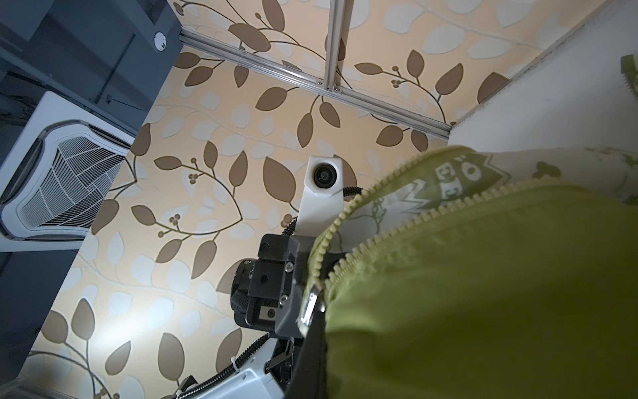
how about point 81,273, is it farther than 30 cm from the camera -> Yes.
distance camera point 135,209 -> ~66.3 cm.
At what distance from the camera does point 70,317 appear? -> ~60.5 cm.
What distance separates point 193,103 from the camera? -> ~73.4 cm.
